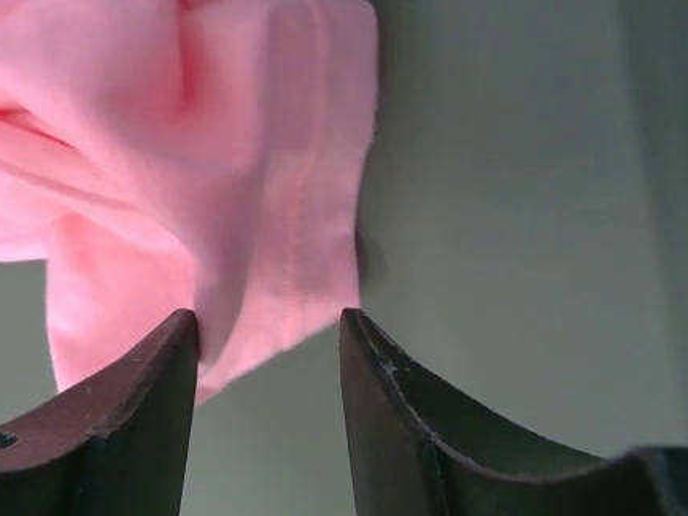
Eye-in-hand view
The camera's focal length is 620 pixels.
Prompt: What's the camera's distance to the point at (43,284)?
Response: The depth is 23.1 cm.

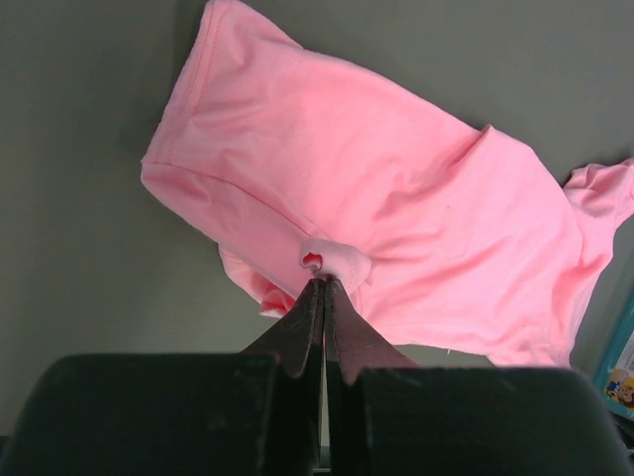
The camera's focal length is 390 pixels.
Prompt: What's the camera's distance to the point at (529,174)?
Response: The depth is 36.8 cm.

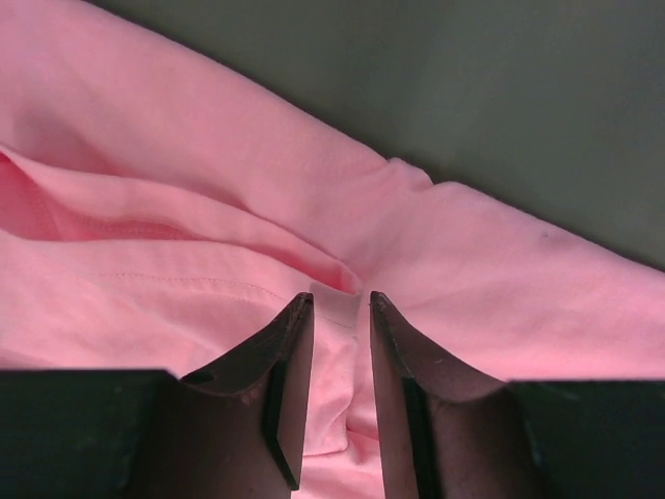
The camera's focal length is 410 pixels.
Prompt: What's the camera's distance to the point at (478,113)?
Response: The depth is 14.4 cm.

